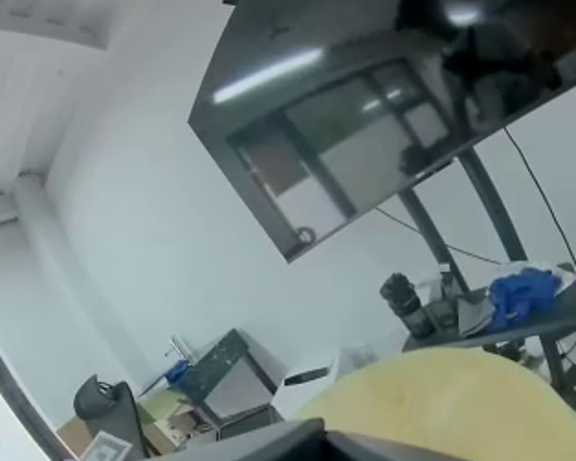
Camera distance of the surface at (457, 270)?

Estimated at 69.4 cm.

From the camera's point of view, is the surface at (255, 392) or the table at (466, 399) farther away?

The surface at (255, 392) is the farther one.

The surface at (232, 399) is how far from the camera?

Roughly 149.3 cm.

